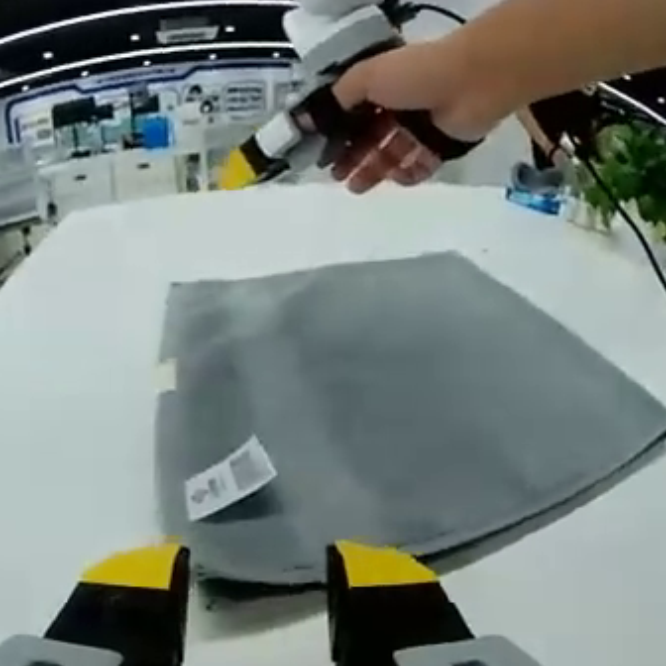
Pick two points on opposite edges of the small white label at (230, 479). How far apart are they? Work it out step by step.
True size ≈ 5.3 cm
Opposite edges: (186, 510), (268, 454)
Apparent size = √((268 − 186)² + (510 − 454)²) = 99 px
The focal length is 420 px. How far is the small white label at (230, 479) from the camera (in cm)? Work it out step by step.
Depth = focal length × true size ÷ apparent size = 420 × 5.3 ÷ 99 = 22.5 cm
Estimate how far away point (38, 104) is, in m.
5.043
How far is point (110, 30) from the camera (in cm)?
434.4
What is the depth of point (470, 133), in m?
0.212
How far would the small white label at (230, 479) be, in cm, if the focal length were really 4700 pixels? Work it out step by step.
Depth = focal length × true size ÷ apparent size = 4700 × 5.3 ÷ 99 = 251.6 cm
